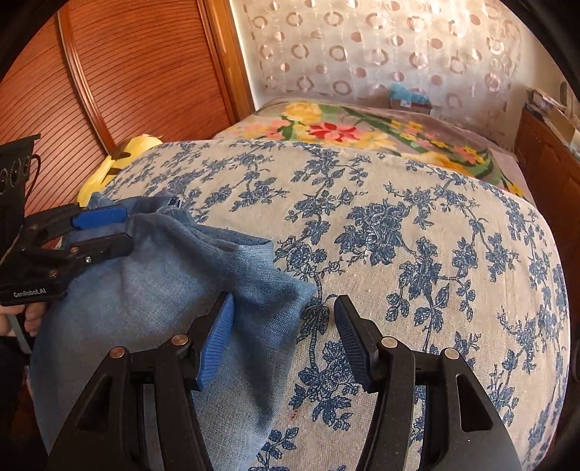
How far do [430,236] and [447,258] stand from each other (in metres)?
0.023

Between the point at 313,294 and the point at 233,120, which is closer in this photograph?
the point at 313,294

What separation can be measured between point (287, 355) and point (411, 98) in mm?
1800

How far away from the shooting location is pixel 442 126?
77.4cm

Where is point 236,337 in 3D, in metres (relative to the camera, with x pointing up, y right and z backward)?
(-0.053, -0.026, -0.113)

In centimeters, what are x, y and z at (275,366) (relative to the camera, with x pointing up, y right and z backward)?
(-6.6, -0.4, -10.4)

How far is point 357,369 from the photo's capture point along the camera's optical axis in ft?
0.244

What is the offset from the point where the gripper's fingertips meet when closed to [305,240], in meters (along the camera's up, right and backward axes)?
(0.037, 0.015, -0.037)

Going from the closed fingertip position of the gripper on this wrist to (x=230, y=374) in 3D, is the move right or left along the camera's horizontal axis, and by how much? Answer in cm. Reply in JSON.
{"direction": "left", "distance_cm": 2.9}

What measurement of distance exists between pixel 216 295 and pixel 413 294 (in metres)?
0.122

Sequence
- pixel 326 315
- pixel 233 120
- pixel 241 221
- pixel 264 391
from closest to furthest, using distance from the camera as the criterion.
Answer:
pixel 264 391
pixel 326 315
pixel 241 221
pixel 233 120

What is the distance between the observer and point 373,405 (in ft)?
0.286

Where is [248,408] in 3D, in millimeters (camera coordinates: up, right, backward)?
(-85, -18, -89)

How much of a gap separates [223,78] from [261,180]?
1.119 m

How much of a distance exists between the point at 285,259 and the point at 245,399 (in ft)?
0.318

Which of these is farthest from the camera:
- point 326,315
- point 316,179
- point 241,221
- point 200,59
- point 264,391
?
point 200,59

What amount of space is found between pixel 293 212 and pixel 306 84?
1943mm

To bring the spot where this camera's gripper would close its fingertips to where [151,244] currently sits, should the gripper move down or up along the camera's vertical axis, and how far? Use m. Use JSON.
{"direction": "up", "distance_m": 0.034}

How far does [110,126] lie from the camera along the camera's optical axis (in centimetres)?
55.3

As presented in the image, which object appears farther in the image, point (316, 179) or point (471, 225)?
point (316, 179)

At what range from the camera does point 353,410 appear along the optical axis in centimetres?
8.8

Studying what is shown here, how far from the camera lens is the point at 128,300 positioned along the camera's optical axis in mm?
116

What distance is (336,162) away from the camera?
223 millimetres

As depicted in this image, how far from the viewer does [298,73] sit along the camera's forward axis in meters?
1.531

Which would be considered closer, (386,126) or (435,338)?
(435,338)

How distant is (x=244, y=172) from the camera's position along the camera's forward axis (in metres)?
0.240

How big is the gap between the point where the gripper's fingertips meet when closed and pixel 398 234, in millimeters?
98
